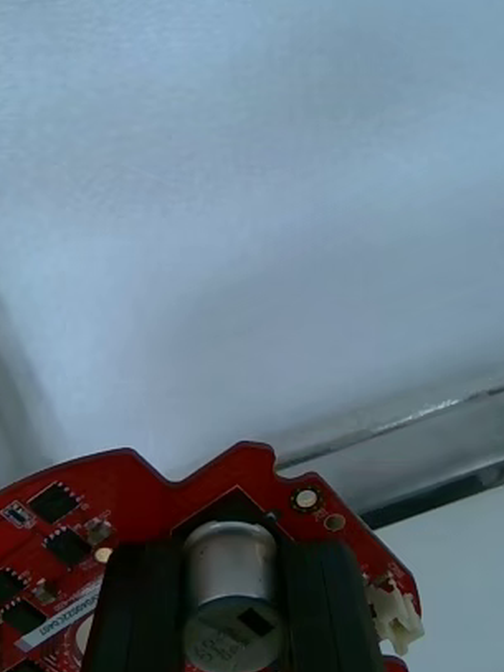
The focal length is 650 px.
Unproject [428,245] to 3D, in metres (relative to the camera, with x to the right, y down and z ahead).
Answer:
(0.055, -0.028, 0.201)

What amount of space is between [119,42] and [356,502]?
156mm

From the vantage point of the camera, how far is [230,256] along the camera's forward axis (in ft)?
0.617

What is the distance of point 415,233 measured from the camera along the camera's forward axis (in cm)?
19.8

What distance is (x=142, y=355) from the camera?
0.198 metres

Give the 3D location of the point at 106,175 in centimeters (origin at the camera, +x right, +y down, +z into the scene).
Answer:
(-3.9, -4.3, 16.8)

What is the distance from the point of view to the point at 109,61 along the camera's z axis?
154 millimetres

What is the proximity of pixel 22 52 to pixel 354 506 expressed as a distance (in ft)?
0.542

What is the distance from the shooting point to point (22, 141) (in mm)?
159

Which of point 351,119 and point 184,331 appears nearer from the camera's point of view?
point 351,119

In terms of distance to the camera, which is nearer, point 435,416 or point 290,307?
point 290,307

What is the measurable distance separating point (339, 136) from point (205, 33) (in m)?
0.047

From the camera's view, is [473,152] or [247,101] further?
[473,152]

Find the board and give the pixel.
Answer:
(38, 544)

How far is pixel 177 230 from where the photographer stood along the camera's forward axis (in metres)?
0.181

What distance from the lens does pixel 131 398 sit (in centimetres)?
20.5

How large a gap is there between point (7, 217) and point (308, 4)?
0.096m

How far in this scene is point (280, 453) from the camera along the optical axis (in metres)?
0.231
